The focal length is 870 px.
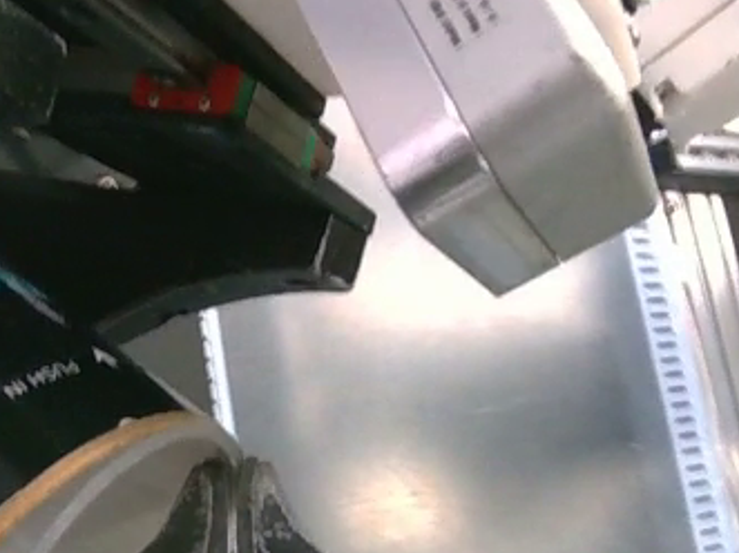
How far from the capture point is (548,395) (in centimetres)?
57.7

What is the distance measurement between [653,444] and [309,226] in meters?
0.516

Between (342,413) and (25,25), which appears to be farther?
(342,413)

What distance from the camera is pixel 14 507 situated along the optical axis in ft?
0.331

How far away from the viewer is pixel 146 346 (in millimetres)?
422

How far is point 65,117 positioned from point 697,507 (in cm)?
59.2

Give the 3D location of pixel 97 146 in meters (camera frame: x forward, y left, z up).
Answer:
(0.156, 0.050, 0.024)

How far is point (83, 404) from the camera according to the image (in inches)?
4.60

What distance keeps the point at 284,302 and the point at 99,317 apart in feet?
1.005

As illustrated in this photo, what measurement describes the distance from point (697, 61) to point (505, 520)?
44.1 cm

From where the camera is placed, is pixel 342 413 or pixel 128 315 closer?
pixel 128 315

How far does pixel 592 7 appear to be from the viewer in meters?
0.090

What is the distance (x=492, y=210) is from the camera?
9.3cm

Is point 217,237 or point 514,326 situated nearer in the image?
point 217,237

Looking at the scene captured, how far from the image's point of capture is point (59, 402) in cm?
11.5

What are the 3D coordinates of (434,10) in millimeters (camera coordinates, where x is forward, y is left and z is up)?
(85, -6, 25)

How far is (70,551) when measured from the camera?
108mm

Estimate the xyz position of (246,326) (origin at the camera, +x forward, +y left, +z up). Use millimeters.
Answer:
(462, 66, -27)

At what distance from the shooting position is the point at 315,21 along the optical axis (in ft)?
0.295

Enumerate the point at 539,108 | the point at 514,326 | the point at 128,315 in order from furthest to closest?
the point at 514,326, the point at 128,315, the point at 539,108

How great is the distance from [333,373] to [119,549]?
37.0 centimetres

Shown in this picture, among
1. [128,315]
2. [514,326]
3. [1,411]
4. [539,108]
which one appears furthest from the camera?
[514,326]
